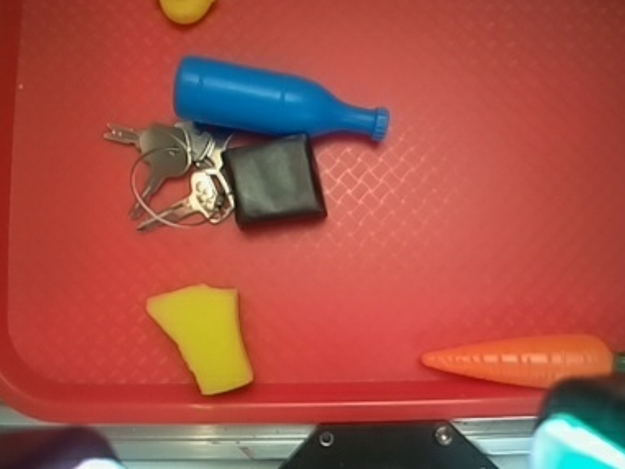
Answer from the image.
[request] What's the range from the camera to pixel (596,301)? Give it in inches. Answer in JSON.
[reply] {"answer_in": 11.4}
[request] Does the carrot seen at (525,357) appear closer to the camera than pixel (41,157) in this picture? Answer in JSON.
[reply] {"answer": true}
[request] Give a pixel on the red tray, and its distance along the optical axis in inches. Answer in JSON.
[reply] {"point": [532, 196], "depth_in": 11.9}
